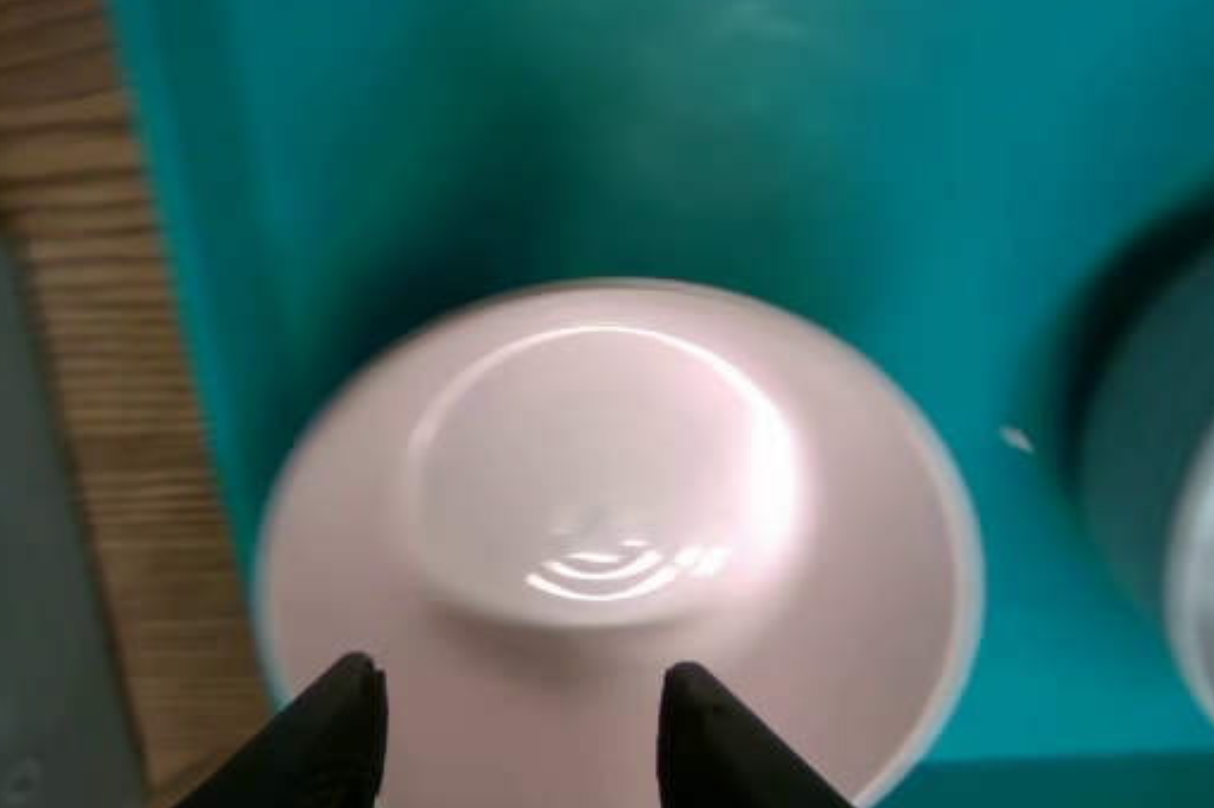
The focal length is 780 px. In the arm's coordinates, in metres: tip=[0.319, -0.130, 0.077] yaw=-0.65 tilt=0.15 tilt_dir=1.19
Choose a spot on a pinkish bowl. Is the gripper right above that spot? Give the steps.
Pinkish bowl: at (607, 539)
Going straight down, the gripper lands at: (535, 471)
Gap right in the image ≈ 0.016 m
Gap up in the image ≈ -0.016 m
Image right, in the arm's axes = (cos(yaw), sin(yaw)) = (cos(-0.65), sin(-0.65)) = (0.796, -0.605)
Image up, in the arm's axes = (-sin(yaw), cos(yaw)) = (0.605, 0.796)
Move = gap right × image right + gap up × image up = 0.016 × (0.796, -0.605) + (-0.016) × (0.605, 0.796) = (0.003, -0.022) m
Target = tip + move = (0.319, -0.130) + (0.003, -0.022) = (0.322, -0.152) m
Distance to move = √(0.003² + (-0.022)²) = 0.022 m
Lined up (within 0.02 m)? 0.022 ≥ 0.02, so no
